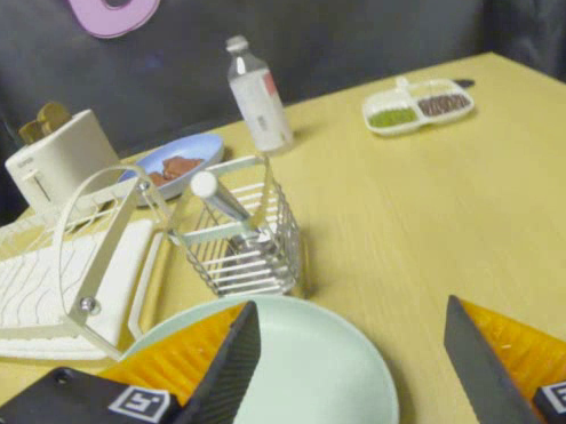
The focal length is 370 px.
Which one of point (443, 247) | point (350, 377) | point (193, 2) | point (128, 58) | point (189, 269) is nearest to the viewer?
point (350, 377)

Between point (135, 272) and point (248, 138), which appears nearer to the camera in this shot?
point (135, 272)

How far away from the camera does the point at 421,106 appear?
0.469m

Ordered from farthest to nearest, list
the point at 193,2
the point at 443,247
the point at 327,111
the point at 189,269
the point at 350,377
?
the point at 193,2
the point at 327,111
the point at 189,269
the point at 443,247
the point at 350,377

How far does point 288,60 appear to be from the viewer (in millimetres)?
752

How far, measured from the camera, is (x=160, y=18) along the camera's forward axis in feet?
2.318

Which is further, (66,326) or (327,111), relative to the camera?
(327,111)

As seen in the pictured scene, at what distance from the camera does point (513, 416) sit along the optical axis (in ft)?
0.217

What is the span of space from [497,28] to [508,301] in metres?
0.711

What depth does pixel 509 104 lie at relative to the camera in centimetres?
41.7

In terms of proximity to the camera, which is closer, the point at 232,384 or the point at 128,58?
the point at 232,384

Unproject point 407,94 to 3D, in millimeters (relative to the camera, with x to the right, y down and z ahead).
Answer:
(186, -205, 520)

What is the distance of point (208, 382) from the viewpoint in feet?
0.318

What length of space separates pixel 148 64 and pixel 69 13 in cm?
28.7

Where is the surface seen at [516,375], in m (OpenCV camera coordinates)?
(0.061, 0.056, 0.080)

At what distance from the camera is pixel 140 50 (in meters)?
0.760

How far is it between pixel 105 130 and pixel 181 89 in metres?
0.263

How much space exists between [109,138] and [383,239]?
33.99 inches

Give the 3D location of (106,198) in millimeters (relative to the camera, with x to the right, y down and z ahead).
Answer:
(-228, -13, 445)

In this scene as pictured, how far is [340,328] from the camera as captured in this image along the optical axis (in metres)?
0.227

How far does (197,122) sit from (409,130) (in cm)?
59.2

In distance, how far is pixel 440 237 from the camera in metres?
0.283

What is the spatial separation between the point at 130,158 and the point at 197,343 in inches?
30.62
